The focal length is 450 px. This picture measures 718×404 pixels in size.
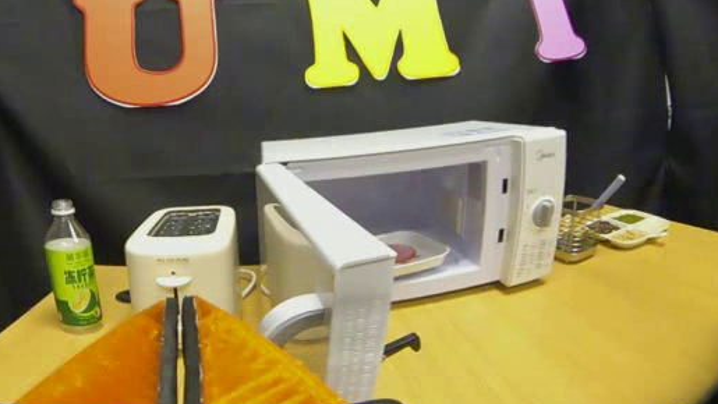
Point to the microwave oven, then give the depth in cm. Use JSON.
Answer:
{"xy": [477, 201], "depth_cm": 60.1}

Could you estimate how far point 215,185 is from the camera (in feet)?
2.610

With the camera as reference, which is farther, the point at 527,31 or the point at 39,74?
the point at 527,31

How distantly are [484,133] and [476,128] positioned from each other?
5.9 cm

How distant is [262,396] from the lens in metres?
0.098

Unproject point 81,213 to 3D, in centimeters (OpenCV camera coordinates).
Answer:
(-52.0, 4.7, 73.5)

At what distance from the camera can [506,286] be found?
630mm

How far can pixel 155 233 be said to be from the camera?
0.469 meters

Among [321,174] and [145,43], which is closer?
[321,174]

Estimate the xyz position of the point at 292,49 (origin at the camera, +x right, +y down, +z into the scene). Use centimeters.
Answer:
(-11.9, -32.9, 79.8)

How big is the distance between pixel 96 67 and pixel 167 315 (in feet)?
2.483

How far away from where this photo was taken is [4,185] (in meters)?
0.673

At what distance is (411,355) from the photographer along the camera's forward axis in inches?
18.79

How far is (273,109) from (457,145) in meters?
0.407

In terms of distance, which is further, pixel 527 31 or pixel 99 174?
pixel 527 31

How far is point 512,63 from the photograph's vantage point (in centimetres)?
92.2

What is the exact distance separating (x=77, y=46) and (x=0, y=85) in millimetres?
183

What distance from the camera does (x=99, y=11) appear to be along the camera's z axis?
65.7 centimetres

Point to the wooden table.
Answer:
(562, 376)

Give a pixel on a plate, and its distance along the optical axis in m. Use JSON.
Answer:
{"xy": [414, 251], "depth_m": 0.653}
